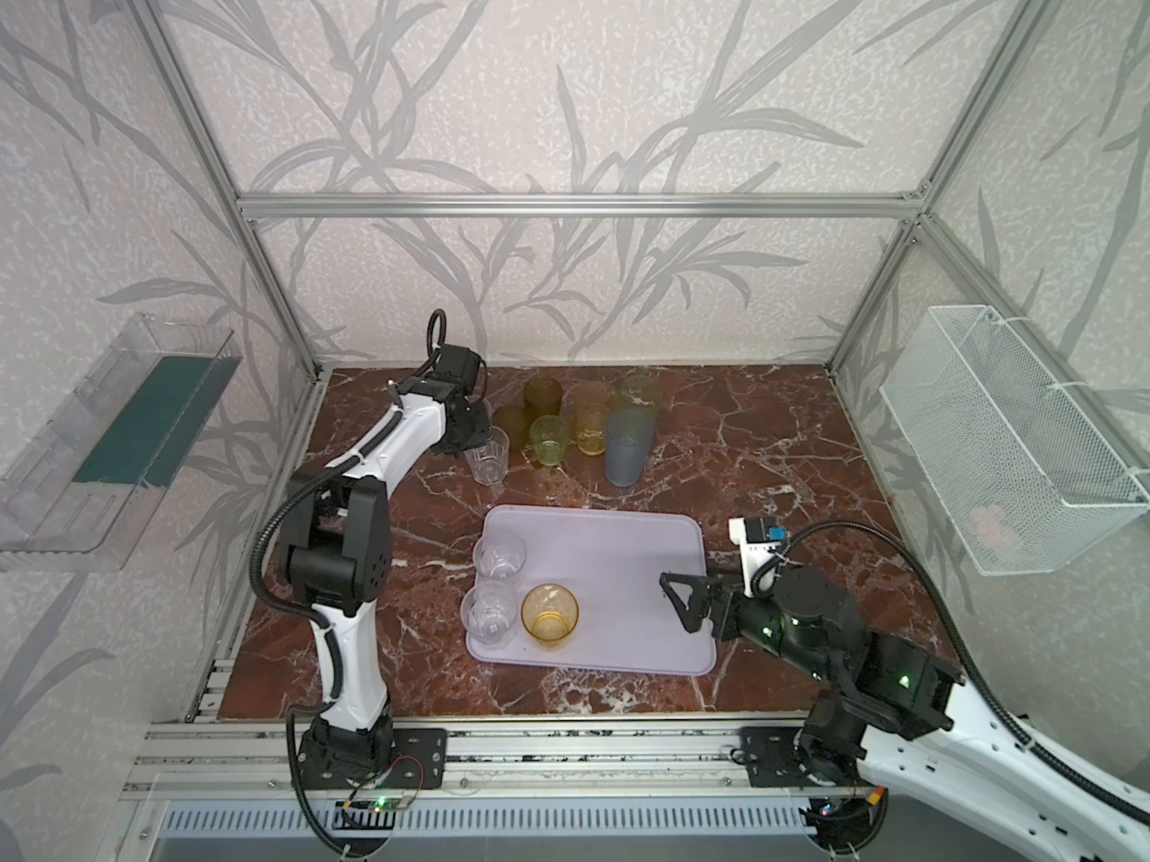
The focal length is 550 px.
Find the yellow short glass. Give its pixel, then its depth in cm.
(551, 611), 86.9 cm
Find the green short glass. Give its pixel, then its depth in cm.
(551, 433), 107.2 cm
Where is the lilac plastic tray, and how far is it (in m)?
(615, 563), 0.967 m
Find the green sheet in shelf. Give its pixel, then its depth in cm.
(173, 405), 67.6 cm
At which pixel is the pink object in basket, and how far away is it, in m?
(990, 523), 0.768 m
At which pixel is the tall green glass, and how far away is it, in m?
(641, 383), 1.270 m
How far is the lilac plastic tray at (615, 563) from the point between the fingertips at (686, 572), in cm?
24.5
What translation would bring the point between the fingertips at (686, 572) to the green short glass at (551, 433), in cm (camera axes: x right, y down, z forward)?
-18.1, -17.4, 33.6
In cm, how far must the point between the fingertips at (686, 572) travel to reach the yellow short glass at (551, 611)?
24.6
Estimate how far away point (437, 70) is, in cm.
82.8
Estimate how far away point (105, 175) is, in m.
0.711
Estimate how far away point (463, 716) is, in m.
0.799
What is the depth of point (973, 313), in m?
0.821
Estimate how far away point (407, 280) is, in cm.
111.3
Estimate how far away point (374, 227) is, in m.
1.018
